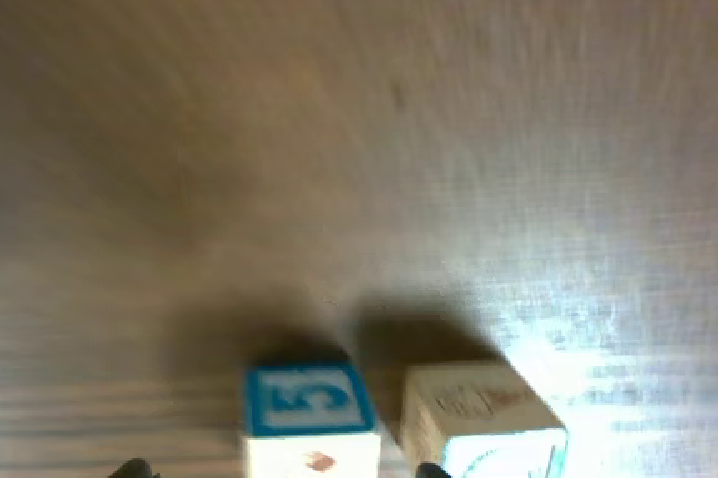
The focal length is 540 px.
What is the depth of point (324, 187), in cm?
12.5
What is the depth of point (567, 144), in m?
0.125
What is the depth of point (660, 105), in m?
0.123
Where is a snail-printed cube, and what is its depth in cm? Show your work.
Location: (312, 440)
Opposite edges: (244, 451), (378, 451)
Size in pixels = 378 - 244 = 134 px
True size ≈ 2.9 cm
Depth = focal length × true size / size in pixels = 540 × 2.9 / 134 = 11.7 cm
